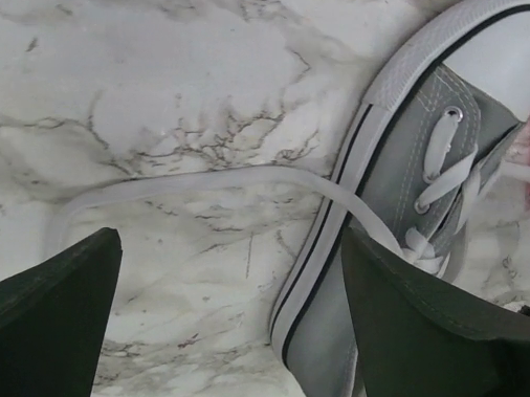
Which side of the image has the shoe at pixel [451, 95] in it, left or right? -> right
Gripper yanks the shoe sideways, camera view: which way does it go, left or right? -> left
